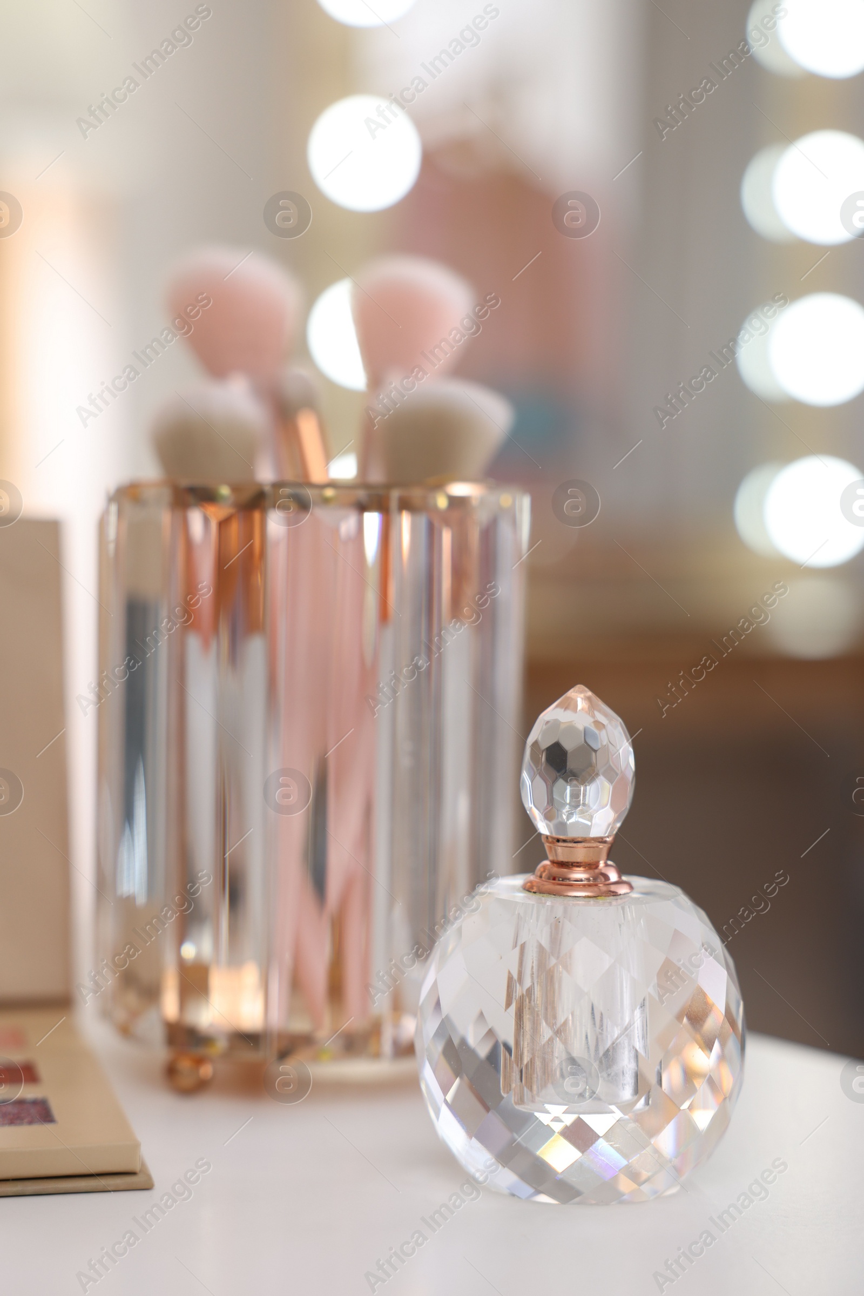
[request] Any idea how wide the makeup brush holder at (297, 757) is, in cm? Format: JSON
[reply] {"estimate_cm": 9.0}
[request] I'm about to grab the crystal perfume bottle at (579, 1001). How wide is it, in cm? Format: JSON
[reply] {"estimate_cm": 5.7}
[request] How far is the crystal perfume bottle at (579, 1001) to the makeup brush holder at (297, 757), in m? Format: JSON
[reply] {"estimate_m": 0.088}
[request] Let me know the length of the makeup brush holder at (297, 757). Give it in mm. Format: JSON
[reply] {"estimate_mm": 128}
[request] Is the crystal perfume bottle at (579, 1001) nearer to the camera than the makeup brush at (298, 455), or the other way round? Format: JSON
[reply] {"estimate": "crystal perfume bottle"}
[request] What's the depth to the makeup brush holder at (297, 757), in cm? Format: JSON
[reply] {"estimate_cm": 41.6}
